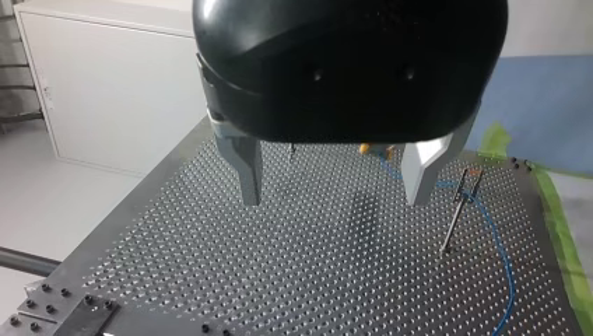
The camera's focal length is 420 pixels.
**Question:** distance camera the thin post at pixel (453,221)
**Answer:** about 28.5 inches

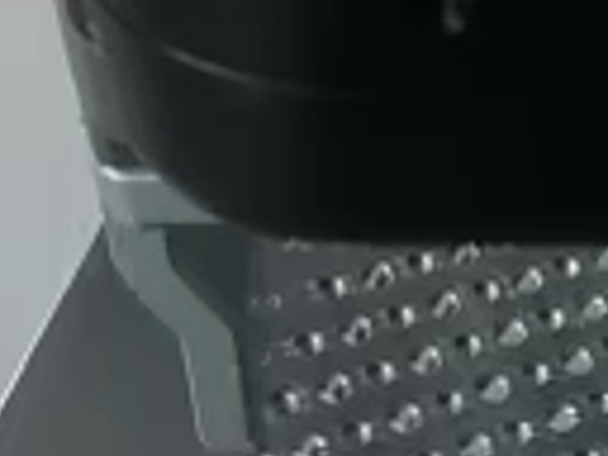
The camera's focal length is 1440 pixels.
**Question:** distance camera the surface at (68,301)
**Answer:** about 14.5 inches

